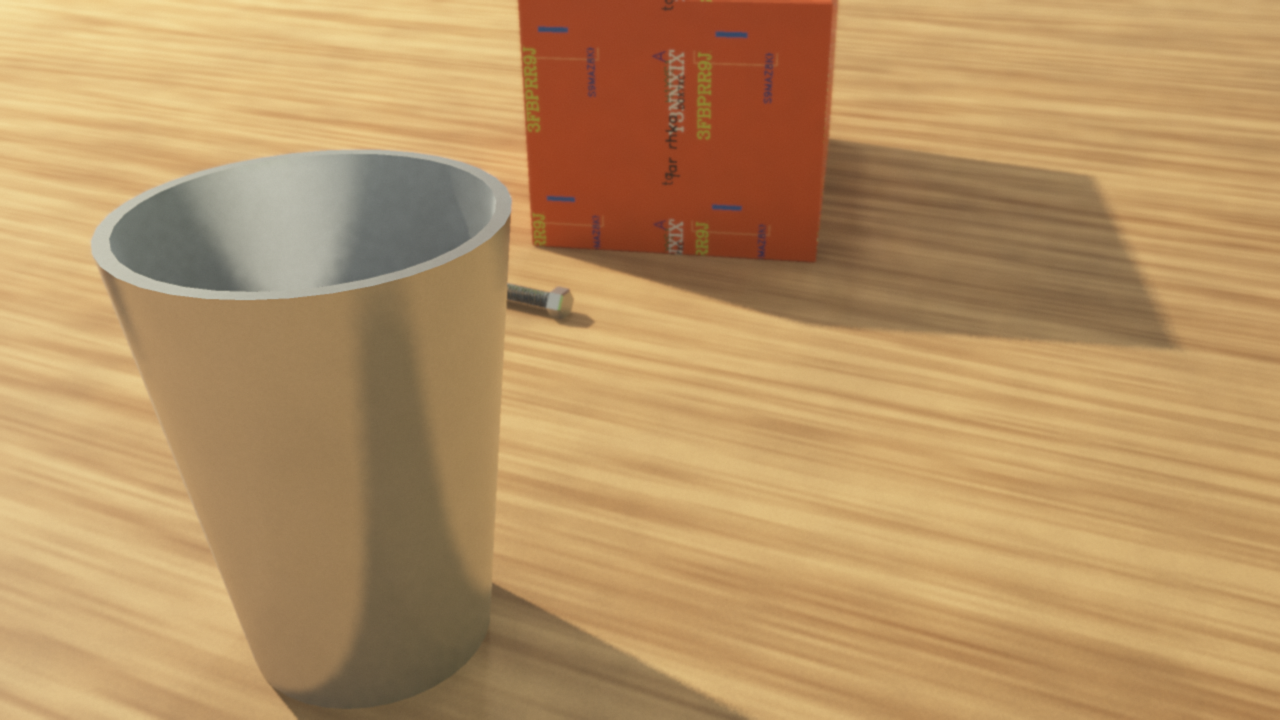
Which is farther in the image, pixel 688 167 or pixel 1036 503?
pixel 688 167

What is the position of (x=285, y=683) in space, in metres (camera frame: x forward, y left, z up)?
(0.236, 0.073, -0.067)

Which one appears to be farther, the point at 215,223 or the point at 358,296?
the point at 215,223

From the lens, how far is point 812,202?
1.380ft

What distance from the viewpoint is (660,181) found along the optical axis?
427 millimetres

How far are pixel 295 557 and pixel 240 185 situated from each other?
0.259 feet

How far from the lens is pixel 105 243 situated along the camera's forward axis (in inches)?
7.88

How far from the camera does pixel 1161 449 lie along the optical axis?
0.318 metres

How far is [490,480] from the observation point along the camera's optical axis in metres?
0.232

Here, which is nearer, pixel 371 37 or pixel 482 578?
pixel 482 578

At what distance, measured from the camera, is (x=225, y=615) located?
262 mm

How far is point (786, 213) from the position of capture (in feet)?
1.392

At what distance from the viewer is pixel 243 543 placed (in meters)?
0.213

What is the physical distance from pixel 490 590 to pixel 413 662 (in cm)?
2.5

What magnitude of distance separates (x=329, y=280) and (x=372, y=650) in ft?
0.263

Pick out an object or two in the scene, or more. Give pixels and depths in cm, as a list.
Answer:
- bolt [543, 299]: 39.3 cm

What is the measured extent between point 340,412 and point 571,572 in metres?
0.096

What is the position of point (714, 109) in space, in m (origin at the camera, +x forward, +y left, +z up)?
(0.411, -0.027, 0.089)
